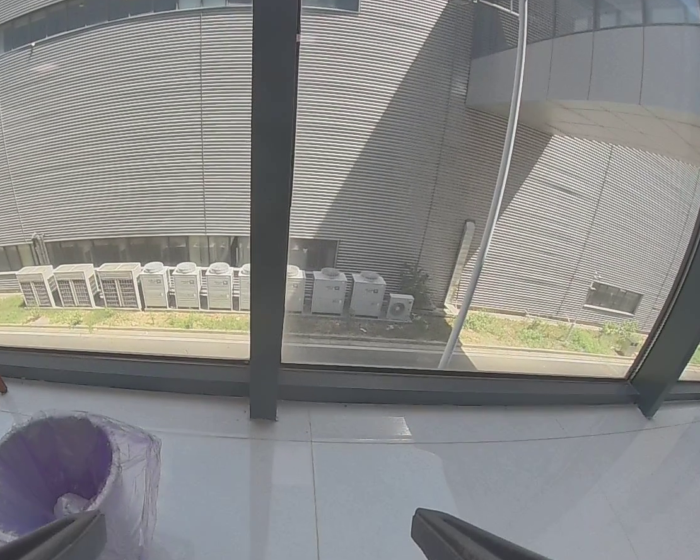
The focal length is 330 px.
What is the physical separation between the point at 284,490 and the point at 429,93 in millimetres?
827

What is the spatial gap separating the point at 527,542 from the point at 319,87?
0.975 m

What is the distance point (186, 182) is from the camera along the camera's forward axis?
61.5cm

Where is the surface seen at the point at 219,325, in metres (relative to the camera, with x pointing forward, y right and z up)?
(0.754, -0.318, -0.104)

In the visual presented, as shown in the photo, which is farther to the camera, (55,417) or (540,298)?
(540,298)

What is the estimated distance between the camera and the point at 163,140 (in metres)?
0.572

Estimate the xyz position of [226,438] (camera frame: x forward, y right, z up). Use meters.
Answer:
(0.617, -0.262, -0.343)

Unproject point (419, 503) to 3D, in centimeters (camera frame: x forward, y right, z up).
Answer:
(57.8, 16.7, -43.9)

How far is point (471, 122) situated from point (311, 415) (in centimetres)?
73.7

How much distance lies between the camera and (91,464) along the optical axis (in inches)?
12.52

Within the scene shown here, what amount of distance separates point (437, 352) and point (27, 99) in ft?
3.831

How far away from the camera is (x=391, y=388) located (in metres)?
0.808

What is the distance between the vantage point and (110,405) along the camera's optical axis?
0.615 metres

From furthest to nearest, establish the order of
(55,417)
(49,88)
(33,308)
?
(33,308) > (49,88) > (55,417)

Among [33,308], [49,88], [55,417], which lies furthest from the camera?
[33,308]

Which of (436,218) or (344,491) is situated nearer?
(344,491)

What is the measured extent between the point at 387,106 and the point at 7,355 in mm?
1205

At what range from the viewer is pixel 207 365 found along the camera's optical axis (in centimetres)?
76.3

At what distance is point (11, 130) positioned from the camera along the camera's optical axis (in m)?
0.468

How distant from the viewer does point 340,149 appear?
0.651 meters

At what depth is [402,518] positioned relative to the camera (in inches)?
21.00

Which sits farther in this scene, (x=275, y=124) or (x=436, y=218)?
(x=436, y=218)

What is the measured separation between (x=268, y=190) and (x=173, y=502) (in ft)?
1.936
